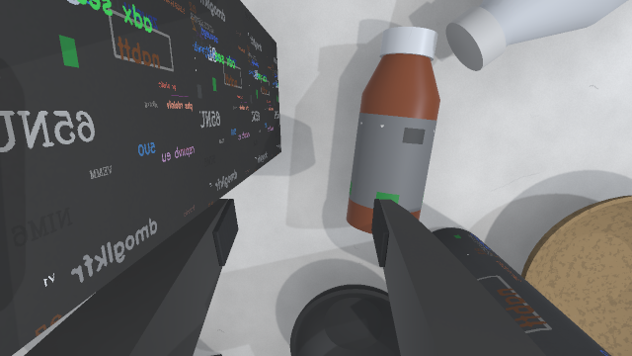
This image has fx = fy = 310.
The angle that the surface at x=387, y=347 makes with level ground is 36 degrees.
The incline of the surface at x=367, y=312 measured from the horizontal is 0 degrees.
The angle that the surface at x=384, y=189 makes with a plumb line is 77 degrees.
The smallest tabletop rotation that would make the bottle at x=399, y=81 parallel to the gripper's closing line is 84 degrees.
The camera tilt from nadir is 12 degrees.
